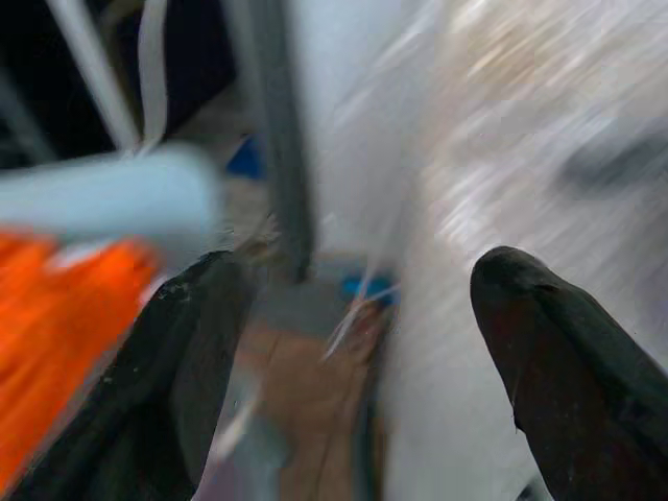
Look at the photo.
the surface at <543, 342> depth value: 72 millimetres
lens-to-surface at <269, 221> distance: 1190 millimetres
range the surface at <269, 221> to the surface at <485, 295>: 1121 millimetres
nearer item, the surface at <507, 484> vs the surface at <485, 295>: the surface at <485, 295>
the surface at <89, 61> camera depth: 933 millimetres
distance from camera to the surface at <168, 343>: 63 millimetres
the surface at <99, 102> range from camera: 987 millimetres
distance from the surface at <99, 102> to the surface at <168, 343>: 1129 millimetres
